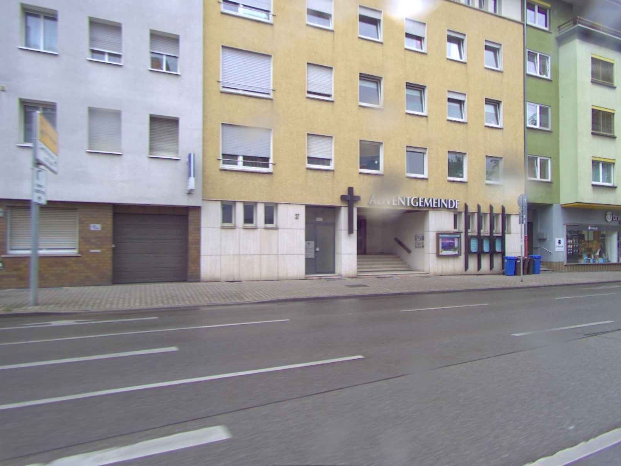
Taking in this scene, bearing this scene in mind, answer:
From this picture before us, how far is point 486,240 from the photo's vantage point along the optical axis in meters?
19.8

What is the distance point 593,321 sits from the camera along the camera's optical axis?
23.1 feet

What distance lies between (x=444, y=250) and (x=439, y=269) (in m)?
0.95

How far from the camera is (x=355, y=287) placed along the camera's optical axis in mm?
13120

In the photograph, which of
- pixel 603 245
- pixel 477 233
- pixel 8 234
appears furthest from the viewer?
pixel 603 245

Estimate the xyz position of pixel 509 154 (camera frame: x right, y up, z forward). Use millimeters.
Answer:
(10778, 4100, 20593)

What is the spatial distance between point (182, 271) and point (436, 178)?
1238cm

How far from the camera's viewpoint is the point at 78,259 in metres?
12.9

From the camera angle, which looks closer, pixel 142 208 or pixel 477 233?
pixel 142 208

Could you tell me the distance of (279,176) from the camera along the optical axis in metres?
15.6

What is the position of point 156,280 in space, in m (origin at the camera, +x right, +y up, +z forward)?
(-5.41, -1.61, 13.56)

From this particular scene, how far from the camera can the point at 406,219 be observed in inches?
798

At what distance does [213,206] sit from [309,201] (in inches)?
166

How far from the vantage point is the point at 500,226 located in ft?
66.1

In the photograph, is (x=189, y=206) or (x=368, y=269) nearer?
(x=189, y=206)

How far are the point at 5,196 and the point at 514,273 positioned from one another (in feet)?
68.7

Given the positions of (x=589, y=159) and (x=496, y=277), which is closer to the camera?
(x=496, y=277)

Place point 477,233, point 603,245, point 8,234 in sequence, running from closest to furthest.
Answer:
point 8,234 < point 477,233 < point 603,245

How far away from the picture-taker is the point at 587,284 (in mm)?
14441

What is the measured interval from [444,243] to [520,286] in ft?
15.3

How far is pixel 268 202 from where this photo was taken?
15.7 m

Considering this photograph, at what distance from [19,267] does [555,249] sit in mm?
25496

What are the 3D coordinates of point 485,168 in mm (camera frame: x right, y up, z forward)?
(10519, 3702, 22857)
